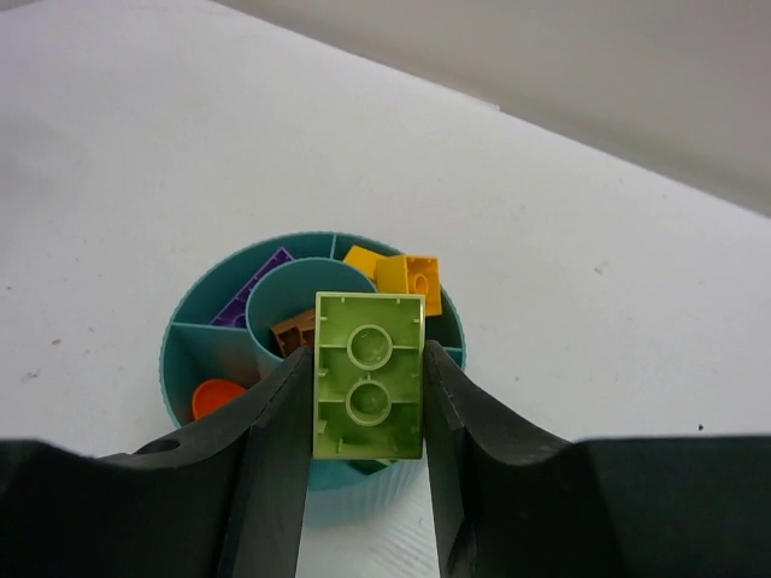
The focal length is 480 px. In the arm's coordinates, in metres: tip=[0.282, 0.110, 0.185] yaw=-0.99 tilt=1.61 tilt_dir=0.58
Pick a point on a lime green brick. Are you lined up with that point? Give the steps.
Lime green brick: pixel (369, 376)
Spot straight below the gripper: (371, 353)
Gap right in the picture: about 0.000 m
Gap up in the picture: about -0.013 m
Picture right, in the arm's axes = (cos(yaw), sin(yaw)) = (cos(-0.99), sin(-0.99)) = (0.549, -0.836)
Picture up, in the arm's axes = (-sin(yaw), cos(yaw)) = (0.836, 0.549)
Move = gap right * picture right + gap up * picture up = 0.000 * (0.549, -0.836) + (-0.013) * (0.836, 0.549) = (-0.011, -0.007) m
Goal = tip + move = (0.282, 0.110) + (-0.011, -0.007) = (0.271, 0.103) m
Distance to move = sqrt((-0.011)^2 + (-0.007)^2) = 0.013 m
Lined up (within 0.02 m)? 0.013 < 0.02, so yes
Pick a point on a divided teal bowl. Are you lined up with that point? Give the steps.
Divided teal bowl: pixel (181, 349)
Spot straight below the gripper: (371, 353)
Gap right in the picture: about -0.091 m
Gap up in the picture: about 0.051 m
Picture right, in the arm's axes = (cos(yaw), sin(yaw)) = (cos(-0.99), sin(-0.99)) = (0.549, -0.836)
Picture up, in the arm's axes = (-sin(yaw), cos(yaw)) = (0.836, 0.549)
Move = gap right * picture right + gap up * picture up = -0.091 * (0.549, -0.836) + 0.051 * (0.836, 0.549) = (-0.007, 0.104) m
Goal = tip + move = (0.282, 0.110) + (-0.007, 0.104) = (0.275, 0.214) m
Distance to move = sqrt((-0.007)^2 + 0.104^2) = 0.104 m
Lined up (within 0.02 m)? 0.104 >= 0.02, so no
